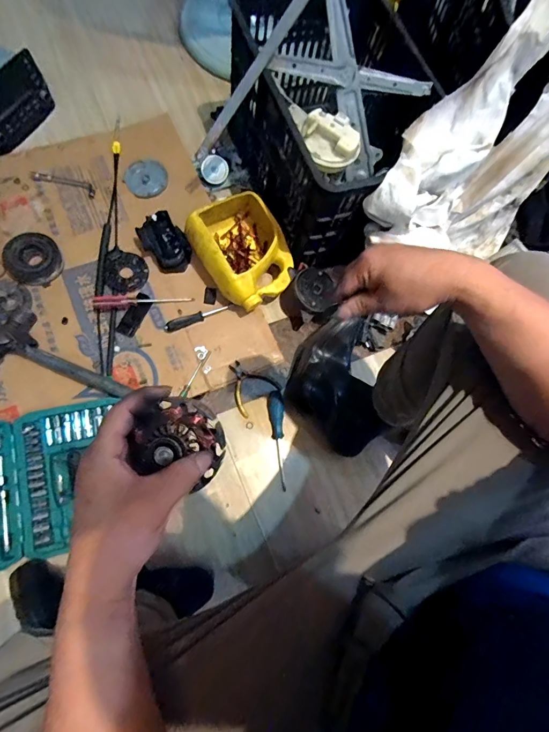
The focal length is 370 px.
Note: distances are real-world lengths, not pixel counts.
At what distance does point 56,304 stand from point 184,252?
11.50 inches

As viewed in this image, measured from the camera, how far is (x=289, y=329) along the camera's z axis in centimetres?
85.7

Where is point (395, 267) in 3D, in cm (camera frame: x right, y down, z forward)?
(11.2, -9.2, 34.8)

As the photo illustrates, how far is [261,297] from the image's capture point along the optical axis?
31.42 inches

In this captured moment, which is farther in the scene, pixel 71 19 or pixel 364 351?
pixel 71 19

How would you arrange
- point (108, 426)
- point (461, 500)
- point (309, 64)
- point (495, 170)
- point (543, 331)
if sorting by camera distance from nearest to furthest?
point (108, 426)
point (543, 331)
point (461, 500)
point (309, 64)
point (495, 170)

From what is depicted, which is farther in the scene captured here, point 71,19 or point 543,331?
point 71,19

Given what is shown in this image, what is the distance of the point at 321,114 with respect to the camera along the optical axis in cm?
68.6

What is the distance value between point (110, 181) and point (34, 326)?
1.310 feet

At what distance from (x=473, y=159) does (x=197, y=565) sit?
918 millimetres

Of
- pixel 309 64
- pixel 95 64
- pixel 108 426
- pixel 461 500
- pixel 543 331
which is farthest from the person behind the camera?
pixel 95 64

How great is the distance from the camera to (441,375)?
18.21 inches

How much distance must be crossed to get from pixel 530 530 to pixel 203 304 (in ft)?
2.22

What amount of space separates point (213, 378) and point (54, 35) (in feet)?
3.45

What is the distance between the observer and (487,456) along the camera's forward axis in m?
0.39

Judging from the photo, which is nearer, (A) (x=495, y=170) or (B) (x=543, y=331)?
(B) (x=543, y=331)

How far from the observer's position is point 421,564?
1.208 feet

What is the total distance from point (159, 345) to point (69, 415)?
21.3cm

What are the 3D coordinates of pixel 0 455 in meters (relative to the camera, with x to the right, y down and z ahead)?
(-0.489, 0.160, 0.667)

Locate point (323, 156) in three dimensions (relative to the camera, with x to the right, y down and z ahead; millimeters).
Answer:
(91, -389, 694)

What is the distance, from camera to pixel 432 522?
0.38 metres

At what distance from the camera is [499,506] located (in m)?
0.38

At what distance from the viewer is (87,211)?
85.8cm
